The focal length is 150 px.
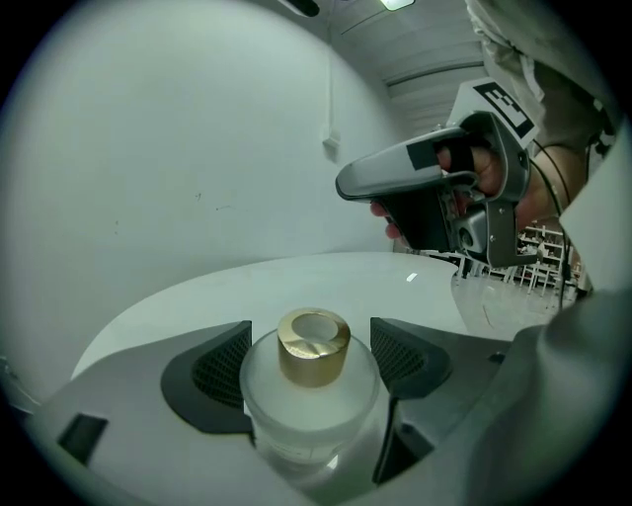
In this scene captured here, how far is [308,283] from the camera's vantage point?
0.368 meters

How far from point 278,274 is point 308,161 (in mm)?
490

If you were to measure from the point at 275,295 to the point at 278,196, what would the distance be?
37.7 cm

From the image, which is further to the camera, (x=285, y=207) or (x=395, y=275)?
(x=285, y=207)

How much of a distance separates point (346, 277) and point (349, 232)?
0.467 meters

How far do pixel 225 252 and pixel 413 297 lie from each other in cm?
53.8

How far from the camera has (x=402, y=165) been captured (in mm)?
82

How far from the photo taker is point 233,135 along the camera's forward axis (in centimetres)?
37.0

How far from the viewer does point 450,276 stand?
44.2 centimetres

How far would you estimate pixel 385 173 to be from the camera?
90 mm

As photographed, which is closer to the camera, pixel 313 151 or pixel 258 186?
pixel 258 186

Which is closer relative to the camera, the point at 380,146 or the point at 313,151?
the point at 313,151

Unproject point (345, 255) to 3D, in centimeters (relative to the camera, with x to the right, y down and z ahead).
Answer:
(13.7, 1.8, 70.7)

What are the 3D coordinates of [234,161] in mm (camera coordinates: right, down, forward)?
(-260, -286, 395)

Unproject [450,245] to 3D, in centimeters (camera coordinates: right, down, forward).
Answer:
(13.3, -0.6, 11.8)

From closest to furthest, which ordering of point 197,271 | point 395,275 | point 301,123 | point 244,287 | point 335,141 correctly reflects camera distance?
point 244,287 → point 197,271 → point 395,275 → point 301,123 → point 335,141

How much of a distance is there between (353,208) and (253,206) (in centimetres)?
57.4

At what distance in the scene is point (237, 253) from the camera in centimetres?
45.4

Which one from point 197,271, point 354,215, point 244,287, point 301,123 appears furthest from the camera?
point 354,215

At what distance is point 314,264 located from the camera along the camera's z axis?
52.7 centimetres

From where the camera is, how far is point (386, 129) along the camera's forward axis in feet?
3.493

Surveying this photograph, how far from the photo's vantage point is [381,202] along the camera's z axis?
0.121 m

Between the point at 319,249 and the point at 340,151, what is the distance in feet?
1.759
